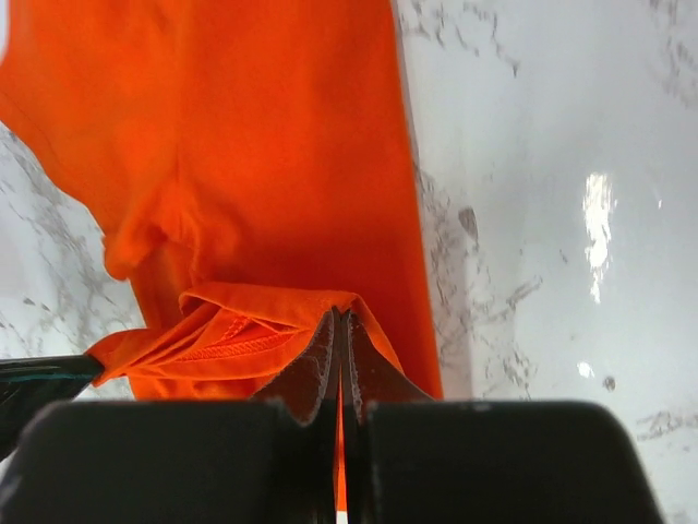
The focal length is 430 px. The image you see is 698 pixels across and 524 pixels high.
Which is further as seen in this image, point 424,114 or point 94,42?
point 94,42

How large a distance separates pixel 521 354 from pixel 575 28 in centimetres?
13.4

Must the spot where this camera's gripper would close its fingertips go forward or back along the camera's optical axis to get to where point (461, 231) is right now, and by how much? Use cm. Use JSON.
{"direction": "forward", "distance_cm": 4.0}

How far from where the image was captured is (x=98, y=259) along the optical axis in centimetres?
29.3

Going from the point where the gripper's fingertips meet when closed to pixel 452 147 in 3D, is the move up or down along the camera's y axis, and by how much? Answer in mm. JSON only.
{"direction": "up", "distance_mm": 69}

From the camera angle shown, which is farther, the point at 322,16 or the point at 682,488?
the point at 682,488

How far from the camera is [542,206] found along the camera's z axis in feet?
0.565

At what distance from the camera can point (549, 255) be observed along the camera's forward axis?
17.8cm

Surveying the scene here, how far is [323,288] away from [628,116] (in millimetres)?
146

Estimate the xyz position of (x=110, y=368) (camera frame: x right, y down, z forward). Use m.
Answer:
(-0.130, 0.058, 0.233)

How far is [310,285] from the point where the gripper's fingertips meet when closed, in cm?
7.3

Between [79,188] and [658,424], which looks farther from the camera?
[79,188]

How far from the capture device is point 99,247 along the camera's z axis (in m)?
0.288

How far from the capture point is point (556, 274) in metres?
0.180

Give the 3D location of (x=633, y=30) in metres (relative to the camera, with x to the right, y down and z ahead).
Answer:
(0.096, -0.078, 0.142)

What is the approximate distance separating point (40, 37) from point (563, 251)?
285mm

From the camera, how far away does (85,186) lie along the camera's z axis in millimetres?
262

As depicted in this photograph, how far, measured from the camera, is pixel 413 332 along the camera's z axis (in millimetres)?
208

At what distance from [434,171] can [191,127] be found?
0.120 m

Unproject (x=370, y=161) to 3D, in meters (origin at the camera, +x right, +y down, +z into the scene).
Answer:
(0.010, -0.045, 0.187)

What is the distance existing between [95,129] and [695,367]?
12.30 inches

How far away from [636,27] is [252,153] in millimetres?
157

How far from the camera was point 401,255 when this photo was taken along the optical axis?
0.198 meters

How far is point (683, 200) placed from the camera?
0.153 m

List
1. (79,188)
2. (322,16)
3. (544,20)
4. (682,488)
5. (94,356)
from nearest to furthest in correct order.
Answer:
(544,20) → (322,16) → (682,488) → (94,356) → (79,188)

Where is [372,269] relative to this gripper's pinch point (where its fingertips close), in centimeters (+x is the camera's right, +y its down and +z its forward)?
(1.4, -1.8, 5.5)

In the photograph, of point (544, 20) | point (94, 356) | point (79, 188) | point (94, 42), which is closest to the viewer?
point (544, 20)
